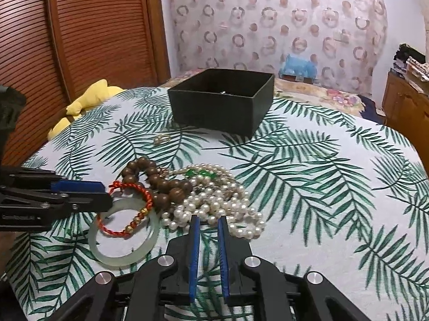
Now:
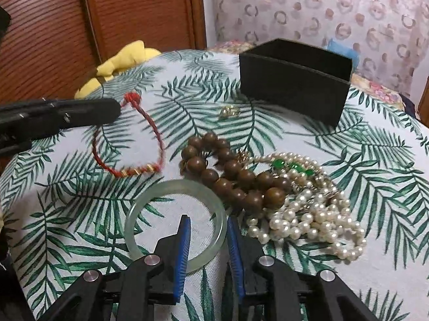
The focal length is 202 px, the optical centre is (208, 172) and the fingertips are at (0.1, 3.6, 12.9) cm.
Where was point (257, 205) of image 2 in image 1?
[165, 201]
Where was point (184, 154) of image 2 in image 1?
[122, 174]
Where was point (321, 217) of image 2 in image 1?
[215, 206]
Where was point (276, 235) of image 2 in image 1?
[181, 222]
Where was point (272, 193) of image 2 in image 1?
[174, 191]
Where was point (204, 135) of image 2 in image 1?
[138, 159]
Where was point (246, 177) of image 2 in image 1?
[162, 185]
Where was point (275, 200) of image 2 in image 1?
[176, 196]
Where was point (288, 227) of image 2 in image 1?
[187, 215]
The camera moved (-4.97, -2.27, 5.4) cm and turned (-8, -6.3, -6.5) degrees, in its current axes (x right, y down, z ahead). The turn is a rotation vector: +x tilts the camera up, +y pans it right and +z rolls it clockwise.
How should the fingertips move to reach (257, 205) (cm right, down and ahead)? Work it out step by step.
In image 1: (165, 201)
Lens distortion: small
Without the rotation = (165, 201) rotated by (8, 6.3, 6.5) degrees = (187, 169)
Parallax in x = 187 - 257 = -70 px
Pixels from centre = 187 - 208 = -21 px
Depth = (focal length · move right - pixels from centre · move ahead) / parallax = (202 · (-4.97) - (-21) · 5.4) / (-70) = (-1003.94 - (-113.4)) / (-70) = -890.54 / (-70) = 12.7 cm
Right of the camera = (x - centre x) · depth / focal length = (257 - 208) · 12.7 / 202 = 3.1 cm
Down from the camera = (y - centre y) · depth / focal length = (205 - 172) · 12.7 / 202 = 2.1 cm
From the fingertips = (right, down, depth) - fingertips = (3.1, 2.1, 12.7) - (0.1, 3.6, 12.9) = (3.0, -1.5, -0.2) cm
Is that point where the fingertips would close? maybe
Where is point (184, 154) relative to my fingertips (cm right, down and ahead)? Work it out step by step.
In image 1: (122, 174)
Lens distortion: too large to triangulate
Estimated depth ≈ 16.4 cm
Right of the camera = (x - centre x) · depth / focal length = (184 - 208) · 16.4 / 202 = -1.9 cm
Down from the camera = (y - centre y) · depth / focal length = (154 - 172) · 16.4 / 202 = -1.5 cm
From the fingertips = (right, down, depth) - fingertips = (-1.9, -1.5, 16.4) - (0.1, 3.6, 12.9) = (-2.0, -5.1, 3.5) cm
Is that point where the fingertips would close? no
